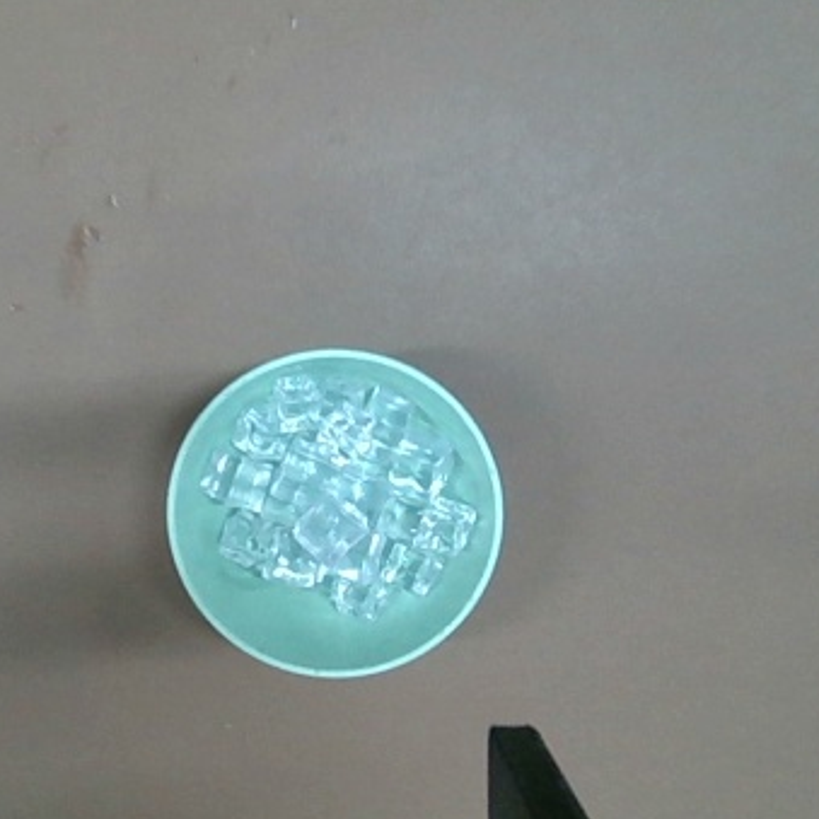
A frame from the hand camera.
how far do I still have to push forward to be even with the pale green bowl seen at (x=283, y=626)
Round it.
23 cm.
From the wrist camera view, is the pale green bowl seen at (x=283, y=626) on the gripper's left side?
No.
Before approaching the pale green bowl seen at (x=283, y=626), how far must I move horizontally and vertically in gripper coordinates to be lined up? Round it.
Right 2 cm / down 6 cm.
